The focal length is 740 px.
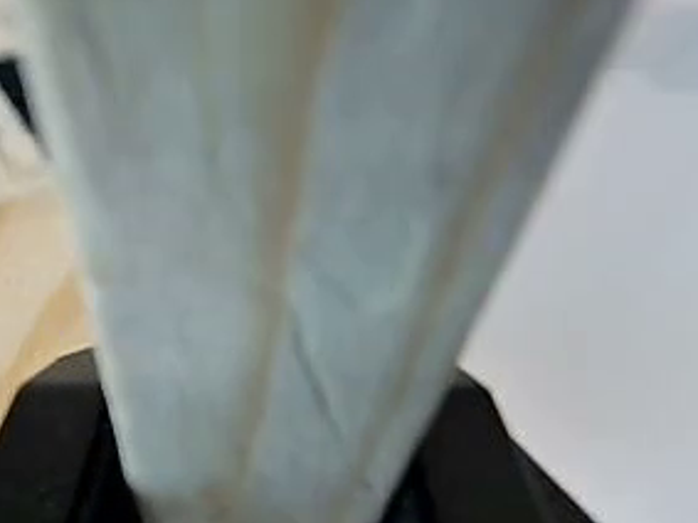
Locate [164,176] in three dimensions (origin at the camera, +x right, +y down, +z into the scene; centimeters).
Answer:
(-1.1, -0.5, 4.5)

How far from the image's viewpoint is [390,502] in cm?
6.5

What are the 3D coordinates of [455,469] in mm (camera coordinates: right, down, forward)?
(9, 17, 62)

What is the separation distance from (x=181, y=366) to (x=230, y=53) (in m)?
0.024

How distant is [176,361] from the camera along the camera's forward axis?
0.053 m

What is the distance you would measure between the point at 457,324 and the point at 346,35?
0.078 feet

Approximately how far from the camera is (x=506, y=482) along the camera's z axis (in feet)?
0.204

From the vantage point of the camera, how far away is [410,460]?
0.208 feet

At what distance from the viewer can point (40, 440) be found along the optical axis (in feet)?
0.197

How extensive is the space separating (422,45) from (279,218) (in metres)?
0.014

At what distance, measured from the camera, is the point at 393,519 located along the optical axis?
0.064 m

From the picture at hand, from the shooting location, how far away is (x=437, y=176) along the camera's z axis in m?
0.047

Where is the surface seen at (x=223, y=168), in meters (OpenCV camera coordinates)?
(-0.008, -0.006, 0.045)

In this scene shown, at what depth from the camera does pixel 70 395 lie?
65mm

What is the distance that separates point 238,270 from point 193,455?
18mm

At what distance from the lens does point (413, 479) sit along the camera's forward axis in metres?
0.063
